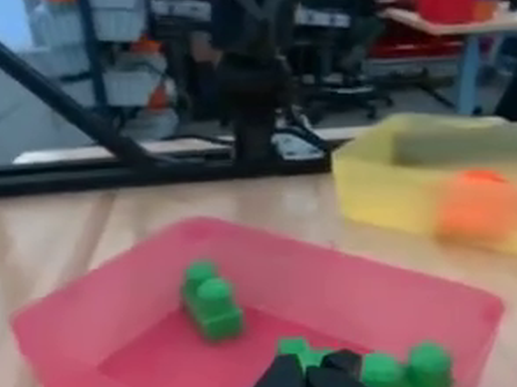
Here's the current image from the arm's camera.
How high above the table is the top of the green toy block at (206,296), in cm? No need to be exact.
4 cm.
